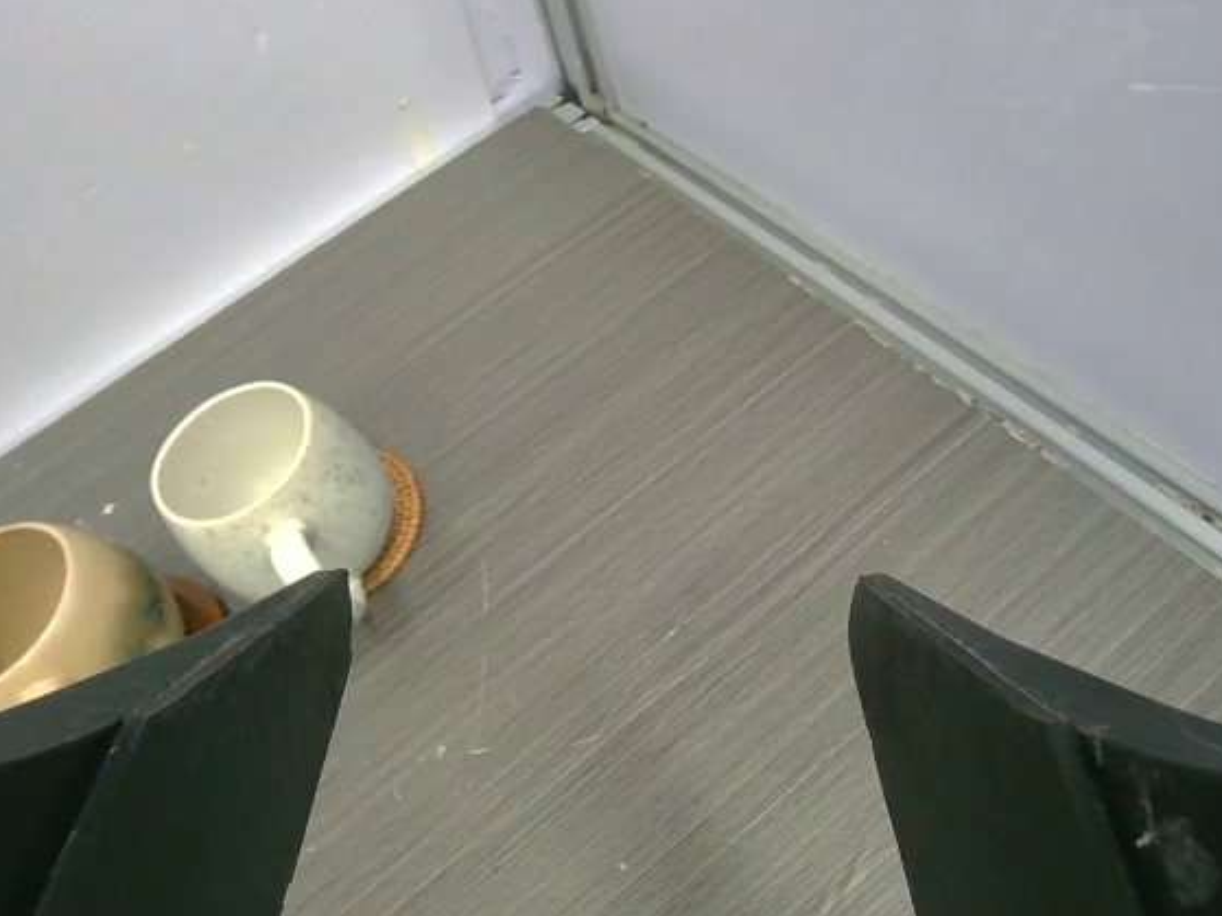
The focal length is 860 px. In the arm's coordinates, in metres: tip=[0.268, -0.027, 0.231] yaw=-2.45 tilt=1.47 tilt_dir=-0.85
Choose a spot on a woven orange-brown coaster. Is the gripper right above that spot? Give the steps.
Woven orange-brown coaster: at (409, 508)
Spot straight below the gripper: (751, 852)
Error right in the picture ≈ -0.161 m
Error up in the picture ≈ 0.175 m
Picture right, in the arm's axes = (cos(yaw), sin(yaw)) = (cos(-2.45), sin(-2.45)) = (-0.770, -0.638)
Picture up, in the arm's axes = (-sin(yaw), cos(yaw)) = (0.638, -0.770)
Move = error right · picture right + error up · picture up = -0.161 · (-0.770, -0.638) + 0.175 · (0.638, -0.770) = (0.236, -0.032) m
New position = tip + move = (0.268, -0.027) + (0.236, -0.032) = (0.504, -0.059) m
Distance to move = √(0.236² + (-0.032)²) = 0.238 m
Lined up (within 0.02 m)? 0.238 ≥ 0.02, so no
